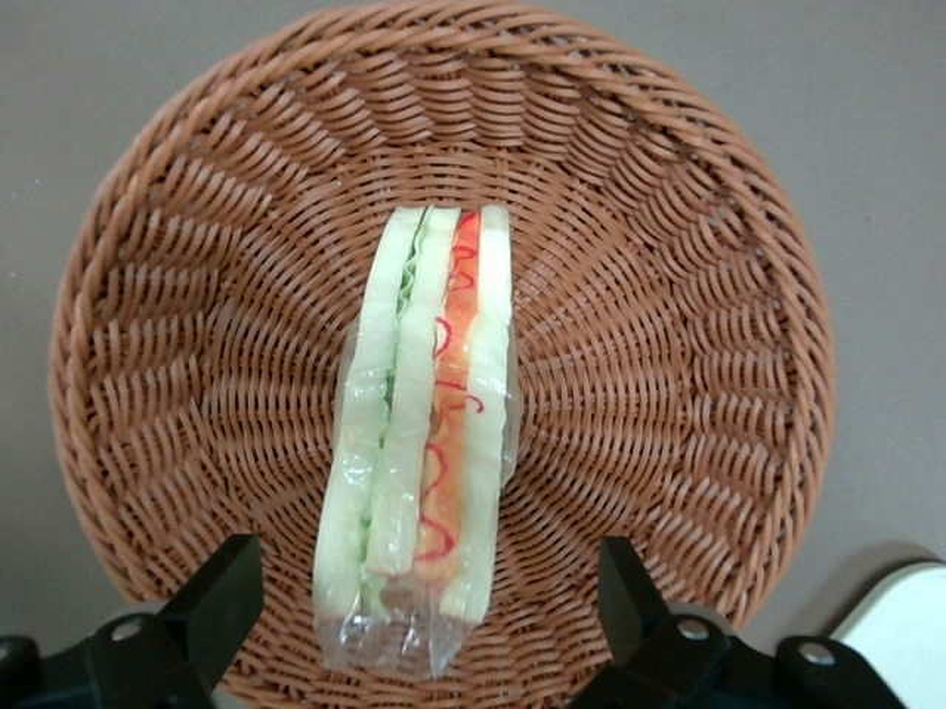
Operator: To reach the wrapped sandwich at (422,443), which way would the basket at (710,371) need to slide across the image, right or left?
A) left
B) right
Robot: A
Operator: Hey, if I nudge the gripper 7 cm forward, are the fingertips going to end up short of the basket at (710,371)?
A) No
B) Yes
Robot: B
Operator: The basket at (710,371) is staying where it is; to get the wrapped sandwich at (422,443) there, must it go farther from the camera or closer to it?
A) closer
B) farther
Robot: B
